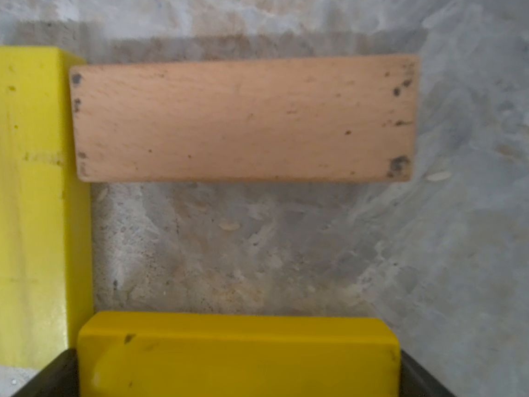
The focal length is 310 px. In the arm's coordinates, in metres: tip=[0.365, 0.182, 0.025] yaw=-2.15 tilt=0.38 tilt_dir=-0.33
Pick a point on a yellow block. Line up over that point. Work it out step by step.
Yellow block: at (181, 377)
Where the gripper would land: (230, 363)
Offset right in the picture: about -0.012 m
Offset up in the picture: about 0.000 m
Picture right, in the arm's axes = (cos(yaw), sin(yaw)) = (cos(-2.15), sin(-2.15)) = (-0.547, -0.837)
Picture up, in the arm's axes = (-sin(yaw), cos(yaw)) = (0.837, -0.547)
Move = offset right * picture right + offset up * picture up = -0.012 * (-0.547, -0.837) + 0.000 * (0.837, -0.547) = (0.007, 0.010) m
New position = tip + move = (0.365, 0.182) + (0.007, 0.010) = (0.372, 0.192) m
Length of the move = sqrt(0.007^2 + 0.010^2) = 0.012 m
Lined up to begin with (within 0.02 m)? 0.012 < 0.02, so yes
